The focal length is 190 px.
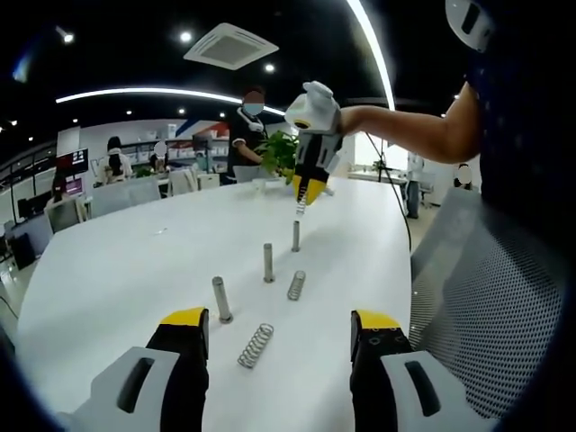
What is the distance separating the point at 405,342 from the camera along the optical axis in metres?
0.063

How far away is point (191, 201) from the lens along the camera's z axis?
2.800ft

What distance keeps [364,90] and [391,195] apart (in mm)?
3908

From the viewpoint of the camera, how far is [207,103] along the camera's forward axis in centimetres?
412.0

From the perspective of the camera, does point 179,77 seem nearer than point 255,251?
No

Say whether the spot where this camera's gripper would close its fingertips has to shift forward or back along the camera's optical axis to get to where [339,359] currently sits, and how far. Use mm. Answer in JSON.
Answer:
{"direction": "forward", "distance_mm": 27}

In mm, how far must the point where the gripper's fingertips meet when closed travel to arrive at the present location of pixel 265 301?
124

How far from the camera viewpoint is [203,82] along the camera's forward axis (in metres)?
2.965

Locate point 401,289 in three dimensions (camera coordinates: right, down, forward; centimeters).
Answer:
(17.4, 10.0, 23.7)

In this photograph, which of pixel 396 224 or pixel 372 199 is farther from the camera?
pixel 372 199

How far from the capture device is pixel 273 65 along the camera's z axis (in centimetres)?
277.4

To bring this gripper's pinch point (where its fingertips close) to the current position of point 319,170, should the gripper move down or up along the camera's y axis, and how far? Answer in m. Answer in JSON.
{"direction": "up", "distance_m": 0.146}

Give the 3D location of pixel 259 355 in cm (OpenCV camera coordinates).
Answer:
(-2.6, 12.7, 14.9)

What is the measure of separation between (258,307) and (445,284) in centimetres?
25.4

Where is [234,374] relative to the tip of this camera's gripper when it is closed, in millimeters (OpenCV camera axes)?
(-50, 76, 9)

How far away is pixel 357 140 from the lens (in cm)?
440.5

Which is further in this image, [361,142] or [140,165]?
[361,142]

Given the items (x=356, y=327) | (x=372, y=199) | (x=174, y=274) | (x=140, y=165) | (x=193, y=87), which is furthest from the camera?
(x=140, y=165)

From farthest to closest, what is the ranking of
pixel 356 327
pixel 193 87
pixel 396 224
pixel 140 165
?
pixel 140 165, pixel 193 87, pixel 396 224, pixel 356 327

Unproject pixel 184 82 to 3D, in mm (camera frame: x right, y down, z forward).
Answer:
(-2129, -2961, 2743)

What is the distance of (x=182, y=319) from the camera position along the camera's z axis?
8.4cm

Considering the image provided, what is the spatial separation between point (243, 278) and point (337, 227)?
31.0cm

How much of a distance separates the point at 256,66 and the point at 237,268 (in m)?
4.060

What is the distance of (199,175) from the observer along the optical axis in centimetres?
291.8

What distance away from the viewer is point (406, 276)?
0.872 ft

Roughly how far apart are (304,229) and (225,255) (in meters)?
0.220
